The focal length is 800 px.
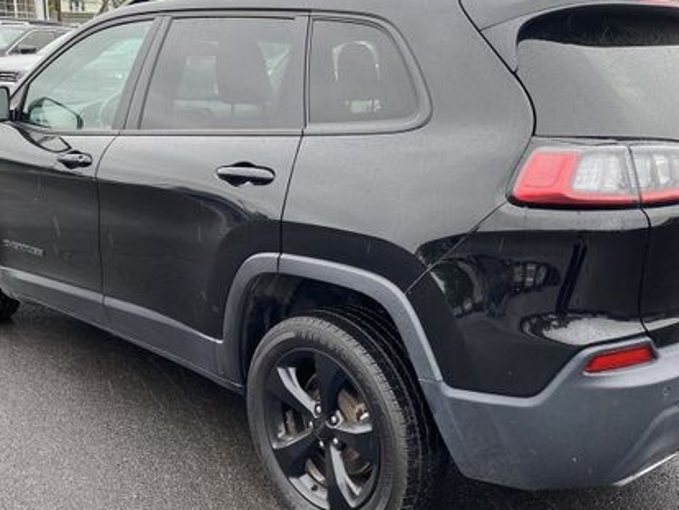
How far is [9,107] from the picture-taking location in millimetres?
3920

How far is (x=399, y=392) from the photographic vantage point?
2328 millimetres

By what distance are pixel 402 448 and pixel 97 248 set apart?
5.64ft

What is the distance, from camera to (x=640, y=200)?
6.46ft

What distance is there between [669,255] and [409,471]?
97 cm

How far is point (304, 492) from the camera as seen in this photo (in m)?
2.71

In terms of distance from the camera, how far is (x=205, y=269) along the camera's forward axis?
113 inches

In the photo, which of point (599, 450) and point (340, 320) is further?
point (340, 320)

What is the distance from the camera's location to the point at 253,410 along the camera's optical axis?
283 cm

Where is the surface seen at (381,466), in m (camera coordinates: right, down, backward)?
(0.13, 0.64, -2.40)

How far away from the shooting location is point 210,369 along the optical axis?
3.02 meters

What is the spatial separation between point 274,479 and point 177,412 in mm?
887

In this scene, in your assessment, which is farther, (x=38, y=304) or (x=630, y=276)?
(x=38, y=304)

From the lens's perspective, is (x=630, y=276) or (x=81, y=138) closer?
(x=630, y=276)

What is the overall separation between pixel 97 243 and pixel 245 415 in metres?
0.97

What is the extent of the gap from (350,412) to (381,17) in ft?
4.09

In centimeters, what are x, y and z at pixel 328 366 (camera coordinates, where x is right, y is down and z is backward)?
(-3, 35, -250)

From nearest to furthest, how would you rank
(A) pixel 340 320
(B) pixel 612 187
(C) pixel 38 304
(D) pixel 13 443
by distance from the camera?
(B) pixel 612 187 → (A) pixel 340 320 → (D) pixel 13 443 → (C) pixel 38 304

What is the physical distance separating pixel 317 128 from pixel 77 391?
195 centimetres

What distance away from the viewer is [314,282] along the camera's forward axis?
2.64 m

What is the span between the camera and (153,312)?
126 inches

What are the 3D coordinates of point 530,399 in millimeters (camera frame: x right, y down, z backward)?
(497, 376, -2042)

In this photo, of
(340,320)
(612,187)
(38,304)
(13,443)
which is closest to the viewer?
(612,187)
